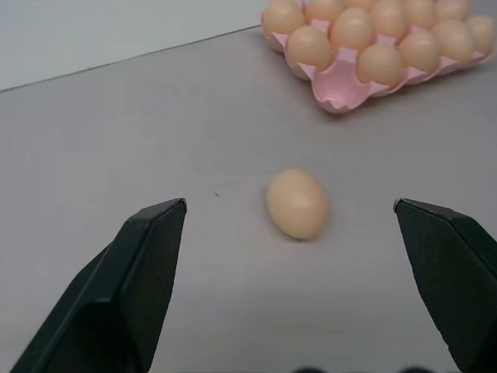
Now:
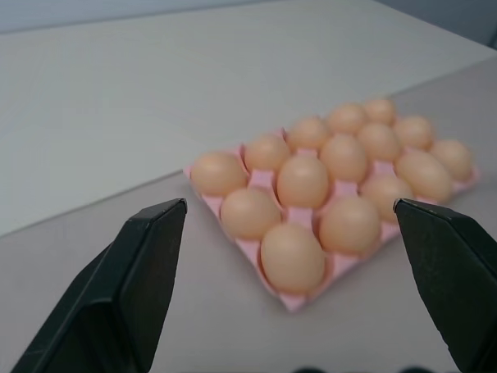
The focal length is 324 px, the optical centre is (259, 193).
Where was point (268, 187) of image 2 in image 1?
[324, 32]
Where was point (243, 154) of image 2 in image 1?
[305, 9]
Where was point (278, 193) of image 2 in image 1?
[331, 39]
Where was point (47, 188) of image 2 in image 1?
[141, 22]
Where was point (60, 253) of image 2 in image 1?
[161, 66]
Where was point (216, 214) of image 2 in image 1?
[284, 46]
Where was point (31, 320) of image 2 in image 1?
[150, 103]
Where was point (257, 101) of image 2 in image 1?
out of view
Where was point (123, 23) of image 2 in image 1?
out of view
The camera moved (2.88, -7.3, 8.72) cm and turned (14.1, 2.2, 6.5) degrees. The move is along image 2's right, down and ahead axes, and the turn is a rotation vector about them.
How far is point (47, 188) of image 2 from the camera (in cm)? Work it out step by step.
Match in image 1: (141, 22)
Lens distortion: small
Corrected for the turn = (141, 22) rotated by (-14.1, -2.2, -6.5) degrees = (125, 126)
Shift in x = 125 − 47 = 78 px
Pixels from centre = 125 − 259 = -134 px
Depth = (focal length × move right − pixels from centre × move ahead) / shift = (324 × 2.88 − (-134) × 8.72) / 78 = (933.12 − (-1168.48)) / 78 = 2101.6 / 78 = 26.9 cm
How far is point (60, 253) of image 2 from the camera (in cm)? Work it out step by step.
Match in image 1: (161, 66)
Lens distortion: small
Corrected for the turn = (161, 66) rotated by (-14.1, -2.2, -6.5) degrees = (145, 162)
Shift in y = 162 − 253 = -91 px
Pixels from centre = 162 − 193 = -31 px
Depth = (focal length × move down − pixels from centre × move ahead) / shift = (324 × (-7.3) − (-31) × 8.72) / (-91) = (-2365.2 − (-270.32)) / (-91) = -2094.88 / (-91) = 23.0 cm
